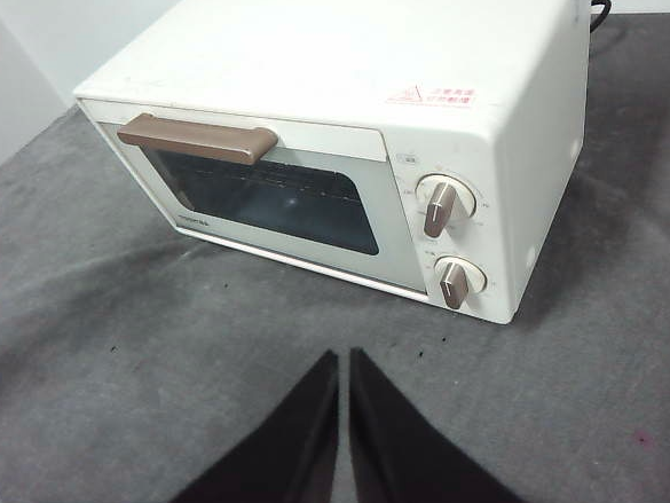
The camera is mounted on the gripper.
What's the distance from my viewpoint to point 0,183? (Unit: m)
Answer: It's about 0.805 meters away.
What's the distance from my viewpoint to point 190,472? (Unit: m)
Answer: It's about 0.405 meters away.
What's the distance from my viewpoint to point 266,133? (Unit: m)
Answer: It's about 0.334 meters away.
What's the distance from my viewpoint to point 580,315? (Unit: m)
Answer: It's about 0.394 meters away.
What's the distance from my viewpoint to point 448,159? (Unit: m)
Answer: It's about 0.278 meters away.
